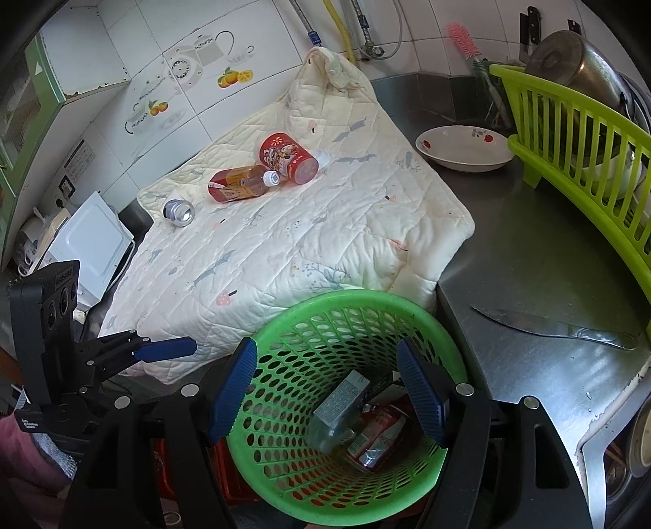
[request] depth from camera for the red paper cup at (287, 159)
A) 191 millimetres
B) 841 millimetres
C) 401 millimetres
[reply] C)
[request] Which lies at a shorter distance from the camera: the white bowl at (464, 148) or point (409, 366)?
A) the white bowl at (464, 148)
B) point (409, 366)
[reply] B)
[request] Does point (465, 183) or the capped bottle at (240, 183) sit farther from the camera?
A) point (465, 183)
B) the capped bottle at (240, 183)
[reply] B)
[request] how about the silver can at (178, 212), is it farther than 680 millimetres from the camera
A) Yes
B) No
[reply] B)
[request] How far back from the lens is point (316, 193)?
A) 1693 millimetres
B) 196 millimetres
C) 403 millimetres
D) 826 millimetres
[reply] C)
